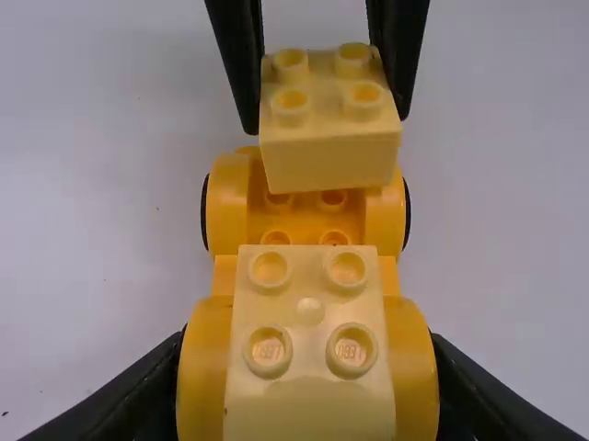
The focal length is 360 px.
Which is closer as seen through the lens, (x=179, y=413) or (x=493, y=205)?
(x=179, y=413)

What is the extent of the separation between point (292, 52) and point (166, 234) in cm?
8.0

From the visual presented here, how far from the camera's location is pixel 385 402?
0.219 ft

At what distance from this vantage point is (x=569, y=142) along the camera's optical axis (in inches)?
6.03

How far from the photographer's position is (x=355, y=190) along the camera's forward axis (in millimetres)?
105

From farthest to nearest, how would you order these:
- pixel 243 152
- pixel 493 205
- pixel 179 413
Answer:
pixel 493 205 → pixel 243 152 → pixel 179 413

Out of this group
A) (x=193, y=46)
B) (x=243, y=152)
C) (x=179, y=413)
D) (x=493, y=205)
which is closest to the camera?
(x=179, y=413)

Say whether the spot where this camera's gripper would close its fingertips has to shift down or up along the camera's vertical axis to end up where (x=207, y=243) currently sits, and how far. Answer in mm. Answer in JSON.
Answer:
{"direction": "up", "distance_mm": 28}

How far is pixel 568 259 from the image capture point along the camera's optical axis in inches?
4.94

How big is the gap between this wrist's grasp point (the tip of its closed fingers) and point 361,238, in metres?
0.035

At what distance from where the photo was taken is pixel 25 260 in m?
0.128

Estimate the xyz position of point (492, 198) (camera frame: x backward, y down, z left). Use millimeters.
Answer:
(-139, -10, -74)

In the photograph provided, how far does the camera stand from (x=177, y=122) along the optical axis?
162 millimetres

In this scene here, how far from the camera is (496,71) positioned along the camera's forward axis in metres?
0.177

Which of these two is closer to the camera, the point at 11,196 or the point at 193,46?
the point at 11,196

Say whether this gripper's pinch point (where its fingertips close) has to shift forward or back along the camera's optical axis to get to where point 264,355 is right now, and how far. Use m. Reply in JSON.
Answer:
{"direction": "back", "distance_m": 0.025}

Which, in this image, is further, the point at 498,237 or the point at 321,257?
the point at 498,237

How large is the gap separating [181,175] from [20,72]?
11.6 cm

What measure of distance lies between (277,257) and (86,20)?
0.698 feet

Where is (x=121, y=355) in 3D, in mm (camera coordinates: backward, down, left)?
(-111, 41, 57)

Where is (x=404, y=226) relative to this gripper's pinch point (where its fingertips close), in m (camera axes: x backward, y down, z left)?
(-0.007, -0.034, -0.028)

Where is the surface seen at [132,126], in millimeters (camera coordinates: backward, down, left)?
(-161, -44, 77)

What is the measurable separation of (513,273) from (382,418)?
8.4cm

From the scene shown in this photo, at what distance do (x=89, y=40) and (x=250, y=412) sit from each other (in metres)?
0.216

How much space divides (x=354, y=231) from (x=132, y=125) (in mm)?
119

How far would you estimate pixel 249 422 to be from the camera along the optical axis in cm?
6.6

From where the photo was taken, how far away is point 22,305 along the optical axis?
0.393 feet
